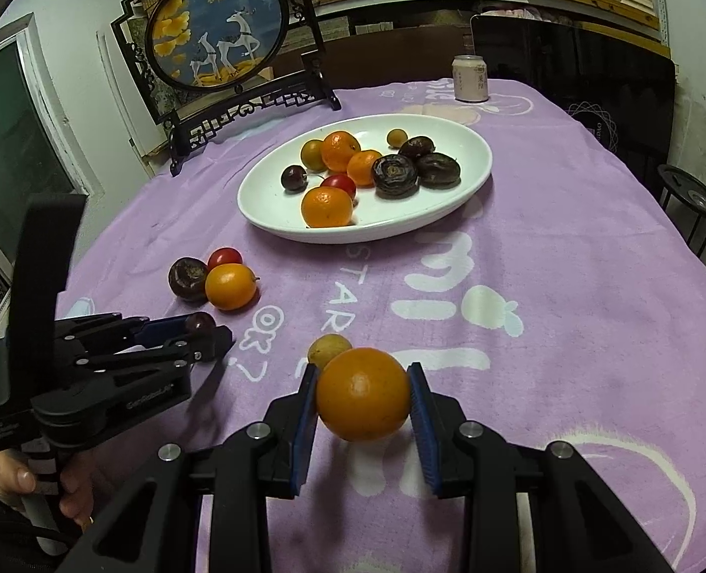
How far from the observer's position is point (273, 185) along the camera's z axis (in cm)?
32.9

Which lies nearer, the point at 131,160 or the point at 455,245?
the point at 455,245

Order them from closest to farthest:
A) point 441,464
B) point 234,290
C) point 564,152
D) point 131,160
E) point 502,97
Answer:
1. point 441,464
2. point 234,290
3. point 564,152
4. point 502,97
5. point 131,160

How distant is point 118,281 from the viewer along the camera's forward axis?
0.305 metres

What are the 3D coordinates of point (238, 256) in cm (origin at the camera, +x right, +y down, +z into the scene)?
(-9.7, -2.6, 24.8)

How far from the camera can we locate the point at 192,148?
0.598 m

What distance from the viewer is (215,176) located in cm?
44.0

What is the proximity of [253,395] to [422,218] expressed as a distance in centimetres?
15.9

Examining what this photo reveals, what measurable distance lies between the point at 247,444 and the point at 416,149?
0.274 meters

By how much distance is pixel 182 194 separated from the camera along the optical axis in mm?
425

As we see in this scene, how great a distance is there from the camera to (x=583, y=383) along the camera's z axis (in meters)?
0.125

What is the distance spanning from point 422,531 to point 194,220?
387 millimetres

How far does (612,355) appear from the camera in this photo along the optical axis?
128 millimetres

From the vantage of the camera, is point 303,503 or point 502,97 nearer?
point 303,503

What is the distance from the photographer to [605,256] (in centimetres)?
17.4

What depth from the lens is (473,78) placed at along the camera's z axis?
0.423 metres

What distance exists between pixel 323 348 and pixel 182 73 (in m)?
0.665

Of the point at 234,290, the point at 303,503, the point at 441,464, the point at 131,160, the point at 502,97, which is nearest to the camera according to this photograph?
the point at 441,464

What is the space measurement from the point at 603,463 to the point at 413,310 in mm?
146

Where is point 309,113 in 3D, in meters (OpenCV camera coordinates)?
(-0.097, -0.373, 0.588)

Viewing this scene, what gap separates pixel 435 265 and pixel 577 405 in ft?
0.437

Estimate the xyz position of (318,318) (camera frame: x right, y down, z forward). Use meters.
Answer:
(-0.023, 0.021, 0.204)

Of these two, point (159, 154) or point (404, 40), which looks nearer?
point (404, 40)
